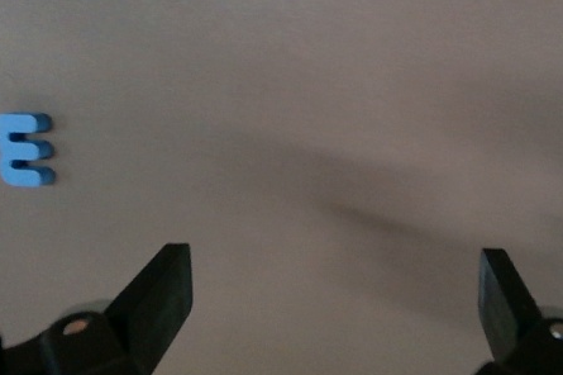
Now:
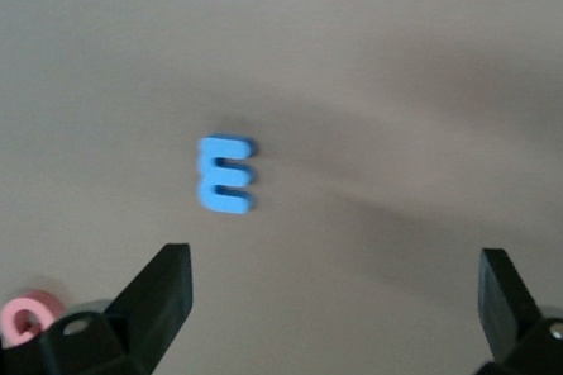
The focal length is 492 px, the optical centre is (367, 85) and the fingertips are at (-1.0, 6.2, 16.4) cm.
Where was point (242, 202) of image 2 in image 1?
[39, 175]
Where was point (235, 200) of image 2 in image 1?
[33, 173]
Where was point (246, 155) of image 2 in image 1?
[39, 129]
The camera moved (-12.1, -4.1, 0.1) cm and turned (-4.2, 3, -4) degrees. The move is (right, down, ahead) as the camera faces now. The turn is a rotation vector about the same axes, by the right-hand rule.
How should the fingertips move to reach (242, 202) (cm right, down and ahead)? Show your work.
In image 1: (39, 175)
Lens distortion: small
Corrected for the turn = (39, 175) rotated by (4.2, -3, 4) degrees = (-1, 116)
Shift in x = -1 - 242 = -243 px
Pixels from centre = -1 - 367 = -368 px
Depth = (focal length · move right - pixels from centre · move ahead) / shift = (492 · (-12.1) - (-368) · 0.1) / (-243) = (-5953.2 - (-36.8)) / (-243) = -5916.4 / (-243) = 24.3 cm
Right of the camera = (x - centre x) · depth / focal length = (242 - 367) · 24.3 / 492 = -6.2 cm
Down from the camera = (y - centre y) · depth / focal length = (202 - 85) · 24.3 / 492 = 5.8 cm
From the fingertips = (right, down, depth) - fingertips = (-6.2, 5.8, 24.3) - (-1.0, 6.2, 16.4) = (-5.2, -0.4, 7.9) cm
Would closing now pinch that exact spot? no
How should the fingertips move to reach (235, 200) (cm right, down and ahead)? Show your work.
In image 1: (33, 173)
Lens distortion: small
Corrected for the turn = (33, 173) rotated by (4.2, -3, 4) degrees = (-7, 114)
Shift in x = -7 - 235 = -242 px
Pixels from centre = -7 - 367 = -374 px
Depth = (focal length · move right - pixels from centre · move ahead) / shift = (492 · (-12.1) - (-374) · 0.1) / (-242) = (-5953.2 - (-37.4)) / (-242) = -5915.8 / (-242) = 24.4 cm
Right of the camera = (x - centre x) · depth / focal length = (235 - 367) · 24.4 / 492 = -6.5 cm
Down from the camera = (y - centre y) · depth / focal length = (200 - 85) · 24.4 / 492 = 5.7 cm
From the fingertips = (right, down, depth) - fingertips = (-6.5, 5.7, 24.4) - (-1.0, 6.2, 16.4) = (-5.5, -0.5, 8.0) cm
Would closing now pinch that exact spot? no
